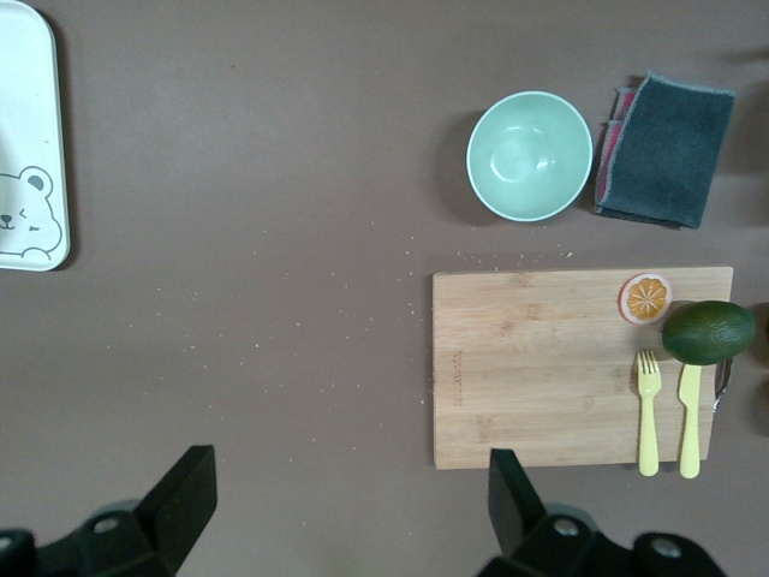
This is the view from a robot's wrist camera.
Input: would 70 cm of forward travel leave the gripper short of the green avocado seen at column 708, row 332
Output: nope
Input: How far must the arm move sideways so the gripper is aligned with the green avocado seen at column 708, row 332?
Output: 33.2 cm right
